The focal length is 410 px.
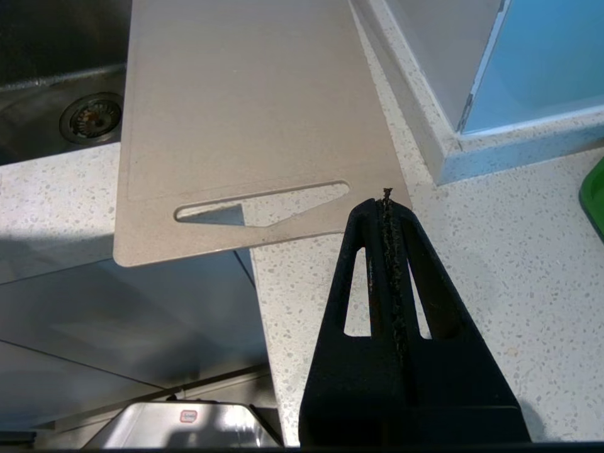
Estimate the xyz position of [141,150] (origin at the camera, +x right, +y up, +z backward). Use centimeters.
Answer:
(-14.9, 7.2, -39.6)

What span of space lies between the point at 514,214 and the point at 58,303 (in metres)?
0.467

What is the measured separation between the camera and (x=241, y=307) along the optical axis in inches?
22.49

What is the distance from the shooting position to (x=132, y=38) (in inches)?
18.50

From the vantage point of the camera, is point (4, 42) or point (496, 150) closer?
point (496, 150)

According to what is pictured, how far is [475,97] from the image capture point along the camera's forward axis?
28.2cm

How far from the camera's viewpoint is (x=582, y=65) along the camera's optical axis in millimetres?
271

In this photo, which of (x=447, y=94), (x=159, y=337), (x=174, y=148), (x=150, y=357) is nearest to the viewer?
(x=447, y=94)

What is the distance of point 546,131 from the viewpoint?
320 millimetres

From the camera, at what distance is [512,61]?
0.257 meters

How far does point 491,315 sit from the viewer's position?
0.974 ft

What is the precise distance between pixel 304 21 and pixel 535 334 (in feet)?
1.284

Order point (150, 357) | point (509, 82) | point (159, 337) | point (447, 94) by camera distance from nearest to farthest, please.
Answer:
point (509, 82)
point (447, 94)
point (159, 337)
point (150, 357)

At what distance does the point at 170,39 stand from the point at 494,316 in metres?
0.433

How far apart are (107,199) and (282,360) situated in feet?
0.710

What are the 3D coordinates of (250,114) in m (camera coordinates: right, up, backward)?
(-0.049, 0.109, -0.403)

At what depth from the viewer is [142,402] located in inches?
38.90

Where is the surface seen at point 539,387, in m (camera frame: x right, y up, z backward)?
(0.168, -0.114, -0.270)

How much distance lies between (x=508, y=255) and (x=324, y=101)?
0.734 feet

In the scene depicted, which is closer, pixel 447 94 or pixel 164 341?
pixel 447 94

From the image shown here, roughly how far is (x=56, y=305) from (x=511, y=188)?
1.561ft

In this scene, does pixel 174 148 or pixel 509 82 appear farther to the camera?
pixel 174 148

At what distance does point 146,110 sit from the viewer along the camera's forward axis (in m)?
0.419
